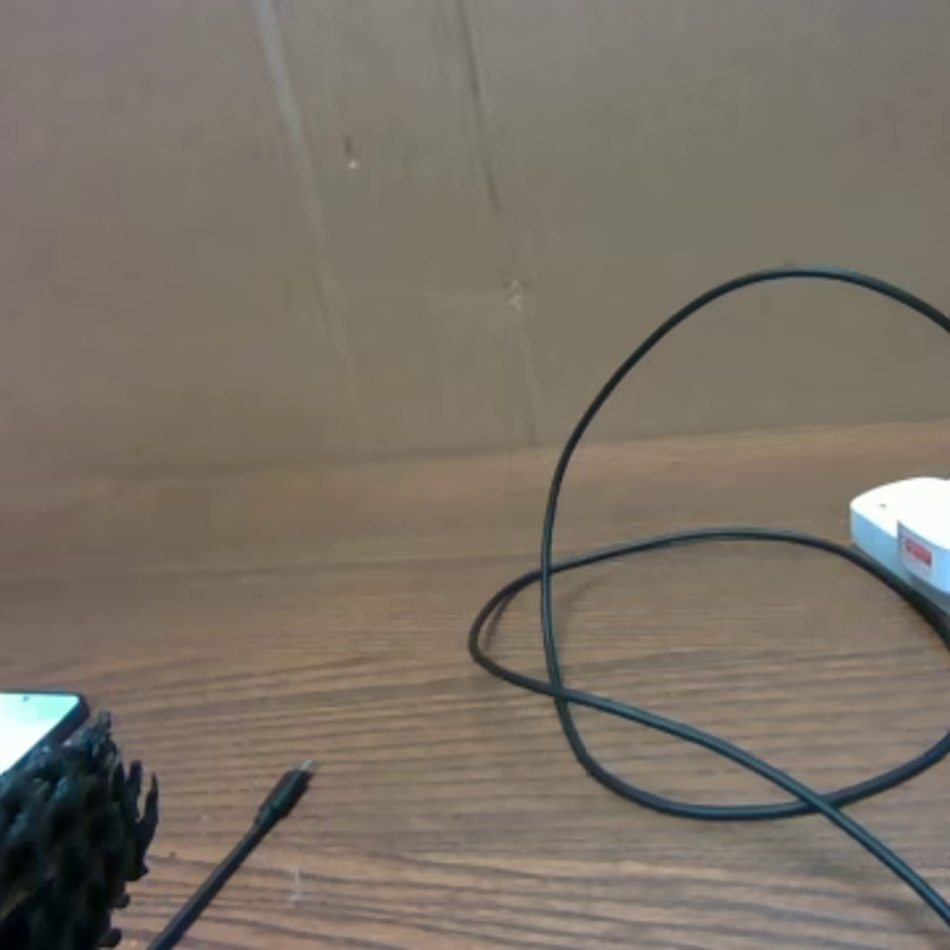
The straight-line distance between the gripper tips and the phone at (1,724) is 44.8 centimeters.
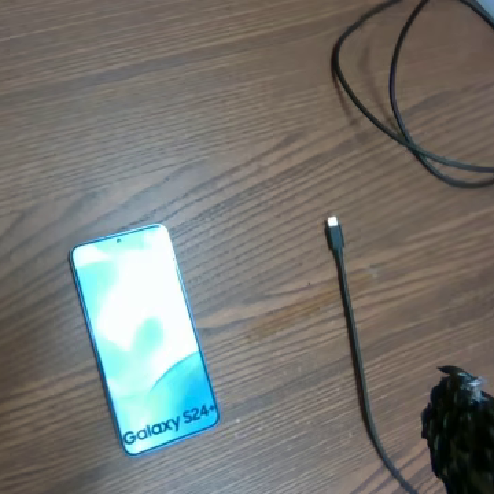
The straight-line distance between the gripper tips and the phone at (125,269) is 24.2 centimeters.
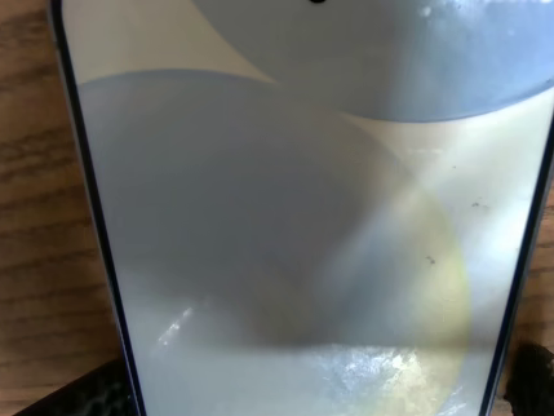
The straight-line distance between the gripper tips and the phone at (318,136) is 5.7 centimeters.
